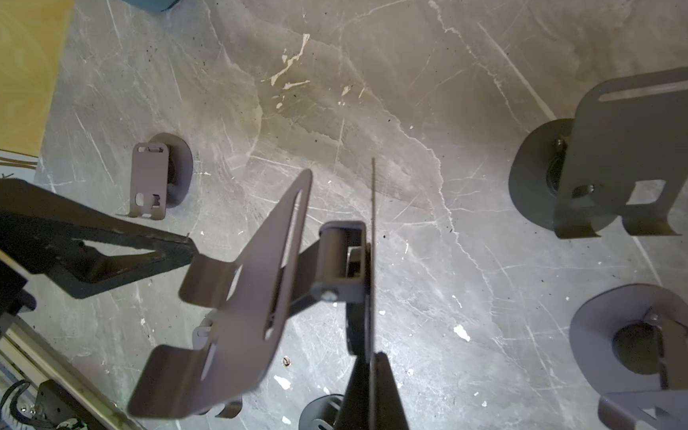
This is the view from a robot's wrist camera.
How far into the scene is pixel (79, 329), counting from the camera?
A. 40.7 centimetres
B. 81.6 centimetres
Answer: A
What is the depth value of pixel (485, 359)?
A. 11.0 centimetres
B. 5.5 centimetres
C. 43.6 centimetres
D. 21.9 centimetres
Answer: D
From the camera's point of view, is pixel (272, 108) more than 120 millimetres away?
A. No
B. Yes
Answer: B
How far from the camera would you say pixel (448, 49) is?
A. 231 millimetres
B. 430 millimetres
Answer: A
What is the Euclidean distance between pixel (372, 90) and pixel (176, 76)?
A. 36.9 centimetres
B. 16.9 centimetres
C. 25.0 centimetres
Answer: C
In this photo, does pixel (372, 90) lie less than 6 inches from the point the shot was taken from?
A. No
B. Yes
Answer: A
